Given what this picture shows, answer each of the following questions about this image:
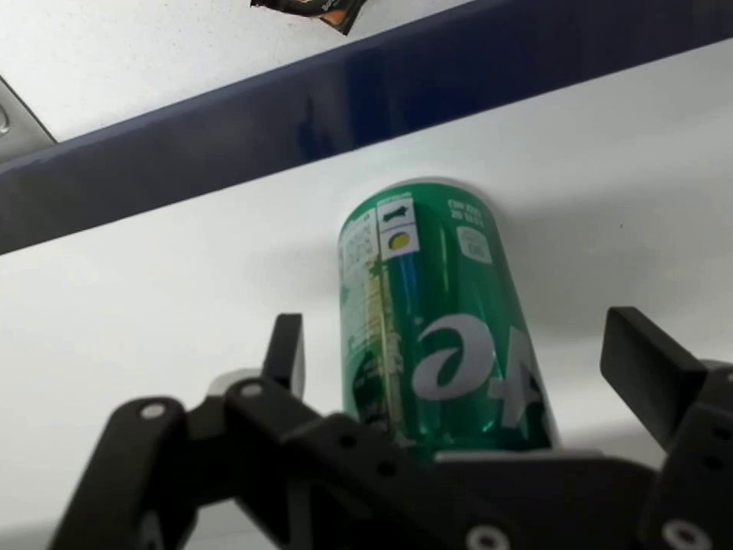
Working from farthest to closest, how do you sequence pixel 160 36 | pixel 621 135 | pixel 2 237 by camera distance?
pixel 160 36 > pixel 2 237 > pixel 621 135

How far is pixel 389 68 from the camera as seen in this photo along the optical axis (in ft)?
0.682

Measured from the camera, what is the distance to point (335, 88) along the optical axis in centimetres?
21.1

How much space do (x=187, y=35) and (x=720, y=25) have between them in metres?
0.773

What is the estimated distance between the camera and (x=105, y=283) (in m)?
0.217

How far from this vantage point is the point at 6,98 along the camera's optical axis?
0.843m

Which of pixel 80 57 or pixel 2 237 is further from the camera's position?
pixel 80 57

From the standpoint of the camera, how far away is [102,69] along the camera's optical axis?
823 mm

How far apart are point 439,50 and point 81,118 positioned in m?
0.849

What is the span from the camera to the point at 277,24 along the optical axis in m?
0.792

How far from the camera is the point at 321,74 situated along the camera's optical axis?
21.7 centimetres

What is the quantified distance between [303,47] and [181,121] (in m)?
0.653

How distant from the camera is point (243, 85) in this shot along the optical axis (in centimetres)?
22.8

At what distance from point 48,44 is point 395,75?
0.791m

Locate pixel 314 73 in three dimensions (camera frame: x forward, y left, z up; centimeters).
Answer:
(21.8, 2.0, 7.9)

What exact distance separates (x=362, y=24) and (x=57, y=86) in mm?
474

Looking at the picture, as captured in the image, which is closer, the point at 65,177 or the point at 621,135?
the point at 621,135

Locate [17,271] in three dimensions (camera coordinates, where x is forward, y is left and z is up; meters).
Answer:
(0.211, 0.135, 0.001)

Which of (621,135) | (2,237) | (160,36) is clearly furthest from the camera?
(160,36)

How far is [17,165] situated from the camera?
24.7 centimetres

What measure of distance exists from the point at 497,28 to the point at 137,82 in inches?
30.85

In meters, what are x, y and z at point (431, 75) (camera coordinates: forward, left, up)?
(0.199, -0.023, 0.071)
